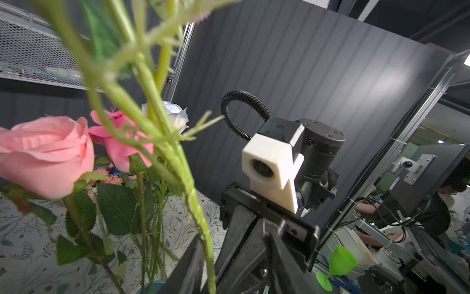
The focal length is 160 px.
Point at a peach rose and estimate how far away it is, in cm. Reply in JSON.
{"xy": [46, 147], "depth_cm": 11.3}
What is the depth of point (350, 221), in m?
0.703
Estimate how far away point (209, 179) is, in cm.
92.1
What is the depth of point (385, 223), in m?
0.653
